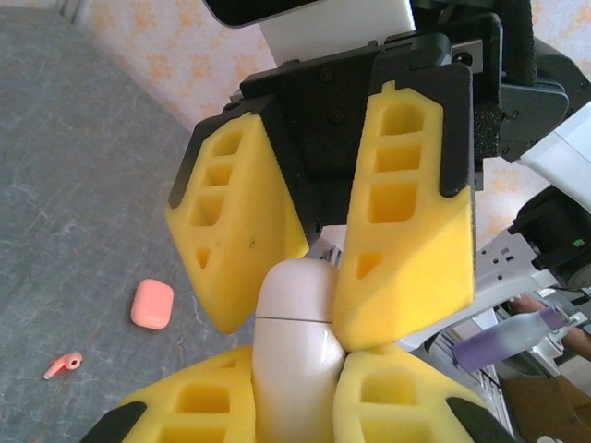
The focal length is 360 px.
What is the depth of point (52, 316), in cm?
36.1
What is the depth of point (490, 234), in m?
0.73
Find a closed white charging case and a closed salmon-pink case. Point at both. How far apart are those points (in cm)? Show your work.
Closed white charging case: pixel (294, 354), depth ≈ 7.2 cm
Closed salmon-pink case: pixel (150, 305), depth ≈ 41.8 cm
Offset in the image plane ≈ 17.7 cm
Depth offset = 41.8 - 7.2 = 34.6 cm
Straight-line distance = √(offset in the image plane² + depth offset²) = √(17.7² + 34.6²) = 38.9 cm
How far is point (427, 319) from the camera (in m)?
0.08
